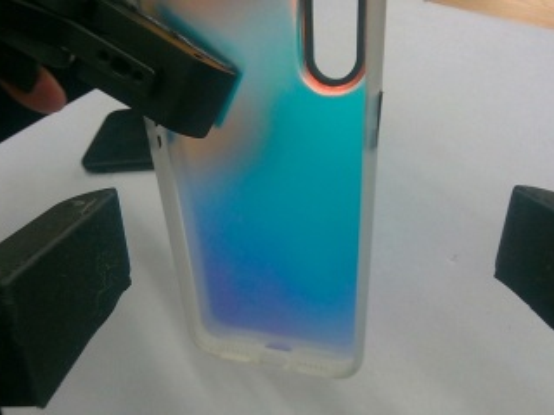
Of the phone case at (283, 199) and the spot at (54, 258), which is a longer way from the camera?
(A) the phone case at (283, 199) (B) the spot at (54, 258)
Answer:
A
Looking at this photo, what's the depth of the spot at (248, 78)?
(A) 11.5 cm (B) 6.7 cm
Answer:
A
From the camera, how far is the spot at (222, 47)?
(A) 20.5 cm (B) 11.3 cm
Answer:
B
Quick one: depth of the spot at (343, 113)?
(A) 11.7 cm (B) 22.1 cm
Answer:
A
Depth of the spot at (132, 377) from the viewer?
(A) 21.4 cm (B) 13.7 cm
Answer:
A
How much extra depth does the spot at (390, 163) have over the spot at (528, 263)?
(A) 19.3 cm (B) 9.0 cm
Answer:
A
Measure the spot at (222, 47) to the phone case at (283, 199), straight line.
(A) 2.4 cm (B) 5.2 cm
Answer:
B
